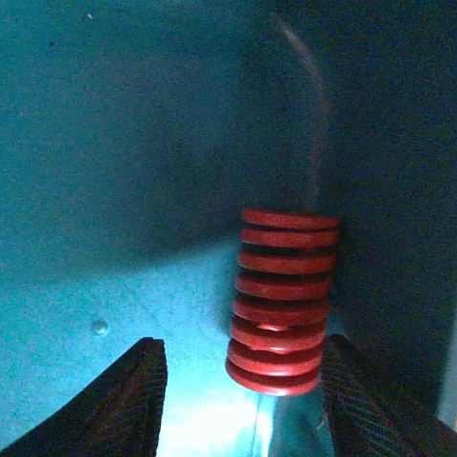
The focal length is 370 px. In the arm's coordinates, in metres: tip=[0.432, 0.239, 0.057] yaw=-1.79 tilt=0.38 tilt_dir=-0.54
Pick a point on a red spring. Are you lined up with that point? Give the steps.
Red spring: at (288, 256)
Going straight down, the gripper lands at: (240, 336)
Error right in the image ~ 0.013 m
Error up in the image ~ 0.022 m
Image right, in the arm's axes = (cos(yaw), sin(yaw)) = (cos(-1.79), sin(-1.79)) = (-0.217, -0.976)
Image up, in the arm's axes = (-sin(yaw), cos(yaw)) = (0.976, -0.217)
Move = error right * image right + error up * image up = 0.013 * (-0.217, -0.976) + 0.022 * (0.976, -0.217) = (0.019, -0.017) m
Target = tip + move = (0.432, 0.239) + (0.019, -0.017) = (0.451, 0.222) m
Distance to move = sqrt(0.019**2 + (-0.017)**2) = 0.025 m
Lined up (within 0.02 m)? 0.025 >= 0.02, so no
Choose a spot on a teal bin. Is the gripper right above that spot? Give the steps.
Teal bin: at (114, 129)
Going straight down, the gripper lands at: (240, 336)
Error right in the image ~ -0.037 m
Error up in the image ~ 0.061 m
Image right, in the arm's axes = (cos(yaw), sin(yaw)) = (cos(-1.79), sin(-1.79)) = (-0.217, -0.976)
Image up, in the arm's axes = (-sin(yaw), cos(yaw)) = (0.976, -0.217)
Move = error right * image right + error up * image up = -0.037 * (-0.217, -0.976) + 0.061 * (0.976, -0.217) = (0.068, 0.023) m
Target = tip + move = (0.432, 0.239) + (0.068, 0.023) = (0.500, 0.262) m
Distance to move = sqrt(0.068**2 + 0.023**2) = 0.072 m
Lined up (within 0.02 m)? 0.072 >= 0.02, so no
